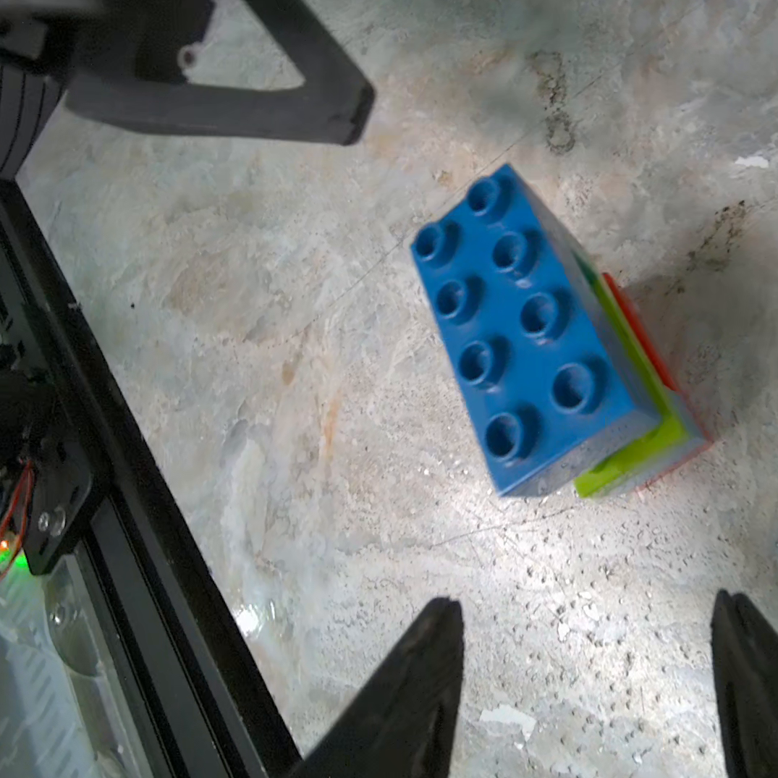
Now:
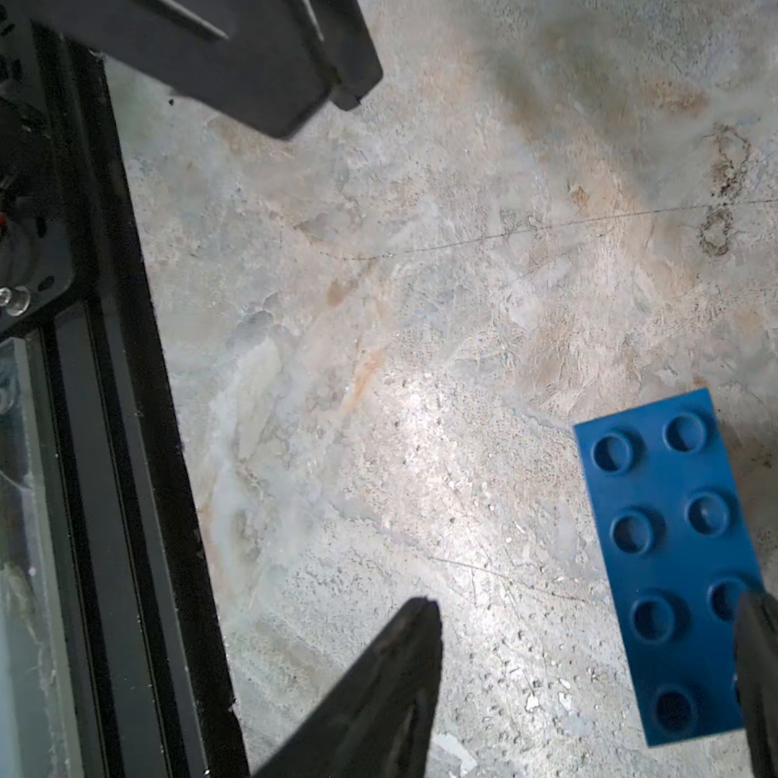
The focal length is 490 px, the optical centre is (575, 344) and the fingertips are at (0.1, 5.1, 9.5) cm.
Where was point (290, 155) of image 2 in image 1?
[224, 289]
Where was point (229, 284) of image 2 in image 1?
[208, 415]
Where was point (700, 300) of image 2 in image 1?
[568, 194]
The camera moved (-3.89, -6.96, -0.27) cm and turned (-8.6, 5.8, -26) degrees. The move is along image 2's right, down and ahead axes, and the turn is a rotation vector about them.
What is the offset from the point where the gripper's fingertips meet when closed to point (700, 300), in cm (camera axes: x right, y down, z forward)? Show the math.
In image 1: (568, 194)
Lens distortion: small
With the camera's turn undone = (568, 194) rotated by (8.6, -5.8, 26) degrees = (606, 113)
Parallax in y = 113 - 300 = -187 px
Pixels from centre = 113 - 344 = -231 px
Depth = (focal length * move down - pixels from centre * move ahead) / parallax = (490 * (-6.96) - (-231) * (-0.27)) / (-187) = (-3410.4 - 62.37) / (-187) = -3472.77 / (-187) = 18.6 cm
Right of the camera = (x - centre x) * depth / focal length = (700 - 575) * 18.6 / 490 = 4.7 cm
Down from the camera = (y - centre y) * depth / focal length = (300 - 344) * 18.6 / 490 = -1.7 cm
Offset = (right, down, depth) - fingertips = (4.7, -1.7, 18.6) - (0.1, 5.1, 9.5) = (4.6, -6.8, 9.1) cm
If I closed now, would that point be between the fingertips? no
